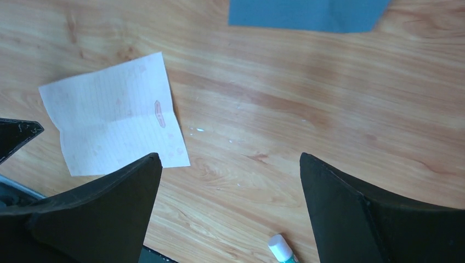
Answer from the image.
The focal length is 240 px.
Q1. Is the pointing axis of your fingers within 3 cm of the envelope seen at [307, 13]?
1) No 2) Yes
A1. 1

Q2. What's the camera depth reading for the envelope seen at [307, 13]?
1) 20.9 cm 2) 38.2 cm
A2. 1

